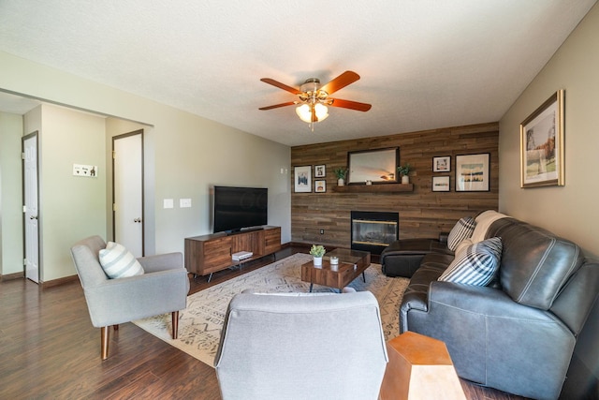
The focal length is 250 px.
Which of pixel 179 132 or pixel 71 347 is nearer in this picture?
pixel 71 347

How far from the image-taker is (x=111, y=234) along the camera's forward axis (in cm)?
409

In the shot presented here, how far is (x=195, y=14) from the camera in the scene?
66.7 inches

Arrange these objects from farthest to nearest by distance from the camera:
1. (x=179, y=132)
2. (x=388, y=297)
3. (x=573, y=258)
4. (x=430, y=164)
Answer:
(x=430, y=164) > (x=179, y=132) > (x=388, y=297) > (x=573, y=258)

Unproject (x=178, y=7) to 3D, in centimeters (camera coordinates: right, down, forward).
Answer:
(-80, -127, 162)

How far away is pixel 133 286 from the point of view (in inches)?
73.5

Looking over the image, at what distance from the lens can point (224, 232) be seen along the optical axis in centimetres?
416

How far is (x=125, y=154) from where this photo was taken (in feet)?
12.5

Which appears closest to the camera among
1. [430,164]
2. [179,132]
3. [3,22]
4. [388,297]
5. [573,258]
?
[573,258]

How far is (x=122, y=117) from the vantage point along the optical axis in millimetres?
2971

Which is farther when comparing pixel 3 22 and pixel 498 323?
pixel 3 22

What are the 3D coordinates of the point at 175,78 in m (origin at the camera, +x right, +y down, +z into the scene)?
(-1.32, -1.29, 2.62)

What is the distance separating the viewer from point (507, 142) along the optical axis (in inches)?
144

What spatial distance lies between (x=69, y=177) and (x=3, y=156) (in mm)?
918

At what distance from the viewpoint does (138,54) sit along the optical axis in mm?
2193

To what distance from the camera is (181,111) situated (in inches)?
143

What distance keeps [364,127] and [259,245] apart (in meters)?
2.89

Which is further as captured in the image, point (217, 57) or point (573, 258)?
point (217, 57)

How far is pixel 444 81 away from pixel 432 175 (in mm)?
2401

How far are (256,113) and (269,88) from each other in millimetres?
946

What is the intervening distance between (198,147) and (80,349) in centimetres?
281

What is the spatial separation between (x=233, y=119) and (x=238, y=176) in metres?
1.09

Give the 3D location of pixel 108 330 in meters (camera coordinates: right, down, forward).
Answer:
(-1.44, 0.98, 1.86)
